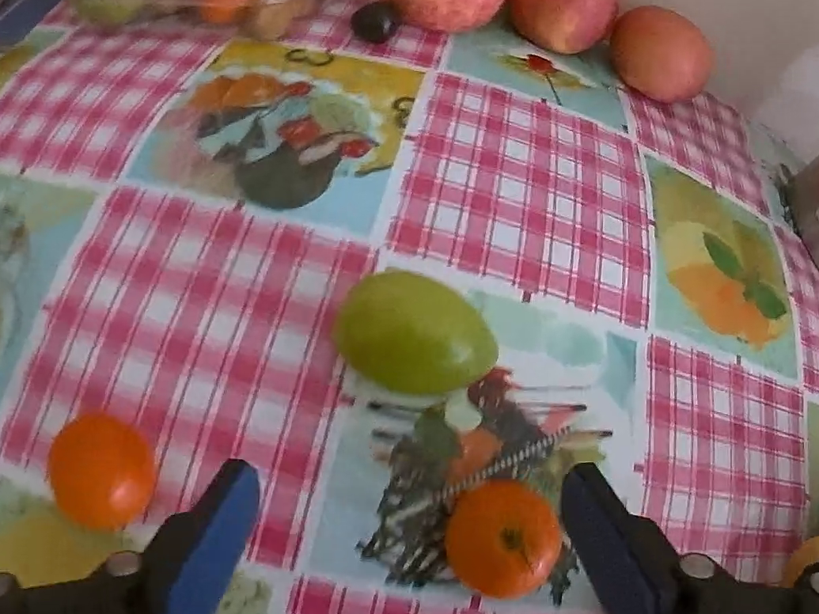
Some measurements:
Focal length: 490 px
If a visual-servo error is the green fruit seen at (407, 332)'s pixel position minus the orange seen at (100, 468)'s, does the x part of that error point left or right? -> right
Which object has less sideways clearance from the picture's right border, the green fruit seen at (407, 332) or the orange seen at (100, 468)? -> the green fruit
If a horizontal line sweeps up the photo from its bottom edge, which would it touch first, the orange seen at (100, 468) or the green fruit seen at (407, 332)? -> the orange
